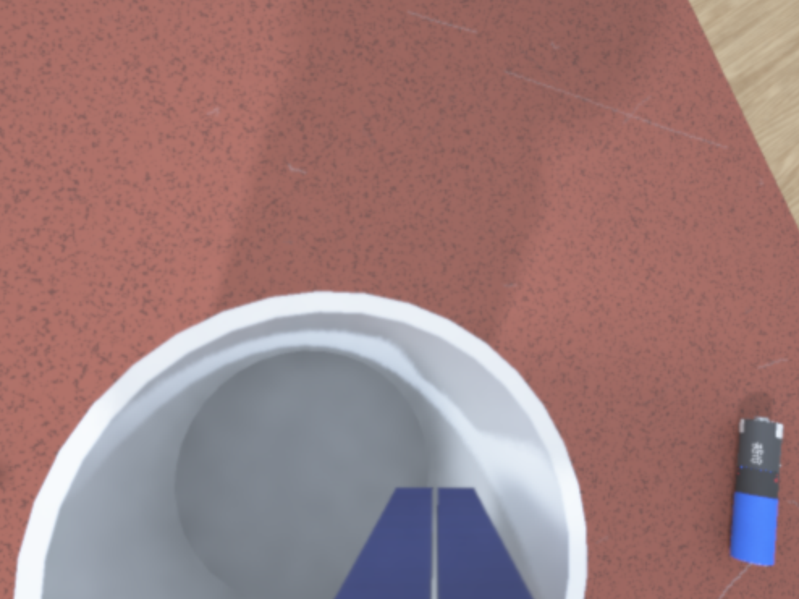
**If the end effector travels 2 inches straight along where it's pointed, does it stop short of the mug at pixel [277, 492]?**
yes

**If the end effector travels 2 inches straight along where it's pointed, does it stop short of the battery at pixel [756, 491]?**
yes

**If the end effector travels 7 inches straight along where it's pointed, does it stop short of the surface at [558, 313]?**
no

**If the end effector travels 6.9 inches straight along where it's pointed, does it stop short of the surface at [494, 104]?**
no

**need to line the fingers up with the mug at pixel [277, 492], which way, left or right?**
left

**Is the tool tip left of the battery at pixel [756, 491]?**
yes

